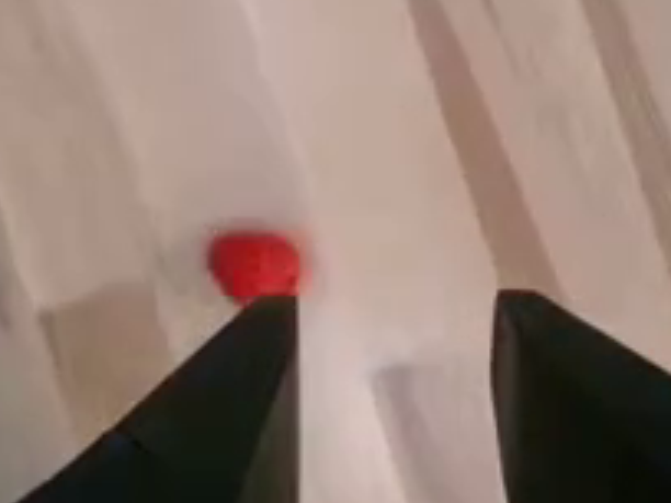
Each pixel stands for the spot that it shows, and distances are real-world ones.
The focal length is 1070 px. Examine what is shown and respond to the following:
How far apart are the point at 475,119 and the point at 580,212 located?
0.124 ft

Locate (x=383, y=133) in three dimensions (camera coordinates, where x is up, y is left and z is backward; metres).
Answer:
(0.033, -0.013, -0.296)

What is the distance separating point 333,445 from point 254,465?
24.2 cm

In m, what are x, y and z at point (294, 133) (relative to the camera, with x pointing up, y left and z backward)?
(0.034, 0.012, -0.300)

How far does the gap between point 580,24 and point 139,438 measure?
0.24 meters

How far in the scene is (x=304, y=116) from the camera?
299 millimetres

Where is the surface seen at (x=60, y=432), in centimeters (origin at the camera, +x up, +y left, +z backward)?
(-5.4, 8.3, -32.4)

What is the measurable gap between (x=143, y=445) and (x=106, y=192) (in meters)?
0.25

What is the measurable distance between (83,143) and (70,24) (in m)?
0.04

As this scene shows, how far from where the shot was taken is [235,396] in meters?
0.08

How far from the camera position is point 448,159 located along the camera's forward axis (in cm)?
29.4

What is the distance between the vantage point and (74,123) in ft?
1.01

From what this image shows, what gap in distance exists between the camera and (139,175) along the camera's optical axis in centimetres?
30.8

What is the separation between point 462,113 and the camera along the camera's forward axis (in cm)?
29.2

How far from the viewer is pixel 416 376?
305 mm

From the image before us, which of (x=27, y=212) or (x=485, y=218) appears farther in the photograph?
(x=27, y=212)

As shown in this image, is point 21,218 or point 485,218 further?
point 21,218

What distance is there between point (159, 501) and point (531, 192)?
238mm

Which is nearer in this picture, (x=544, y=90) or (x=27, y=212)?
(x=544, y=90)

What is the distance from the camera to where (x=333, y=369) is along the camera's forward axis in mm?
308

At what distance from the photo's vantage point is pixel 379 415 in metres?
0.31
